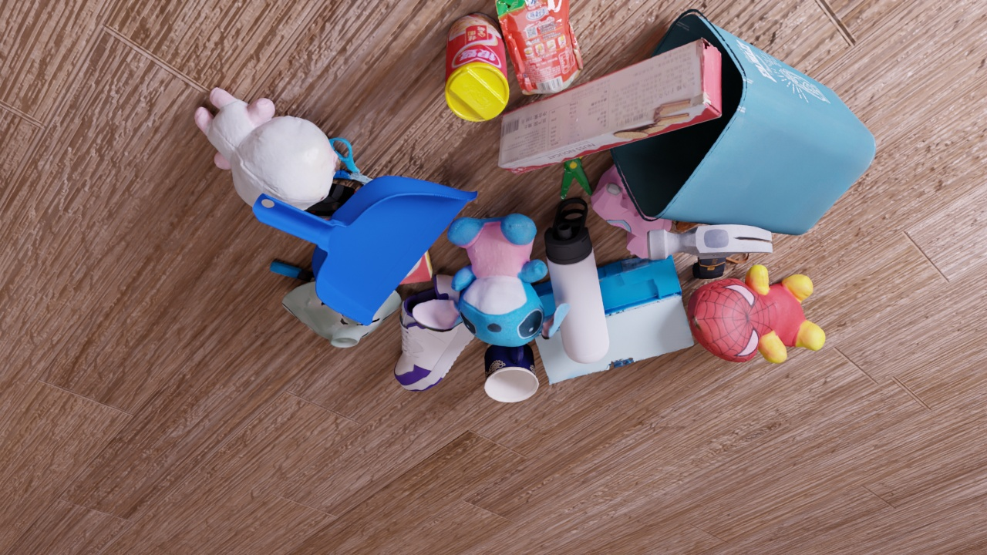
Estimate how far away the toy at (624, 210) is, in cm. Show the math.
Edge pixels: (606, 170), (669, 231)
Physical size ≈ 11.9 cm
Size in pixels = √((669 - 606)² + (231 - 170)²) = 88 px
Focal length ≈ 710 px
Distance from the camera = focal length · physical size / size in pixels = 710 · 11.9 / 88 = 96.0 cm
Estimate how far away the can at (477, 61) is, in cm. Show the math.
Edge pixels: (476, 13), (476, 122)
Physical size ≈ 12.0 cm
Size in pixels = 122 - 13 = 109 px
Distance from the camera = focal length · physical size / size in pixels = 710 · 12.0 / 109 = 78.2 cm
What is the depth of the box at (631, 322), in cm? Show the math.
Edge pixels: (536, 342), (683, 303)
Physical size ≈ 23.9 cm
Size in pixels = √((683 - 536)² + (342 - 303)²) = 152 px
Distance from the camera = focal length · physical size / size in pixels = 710 · 23.9 / 152 = 111.6 cm
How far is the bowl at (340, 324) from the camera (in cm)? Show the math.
Edge pixels: (283, 297), (396, 310)
Physical size ≈ 16.8 cm
Size in pixels = √((396 - 283)² + (310 - 297)²) = 114 px
Distance from the camera = focal length · physical size / size in pixels = 710 · 16.8 / 114 = 104.6 cm
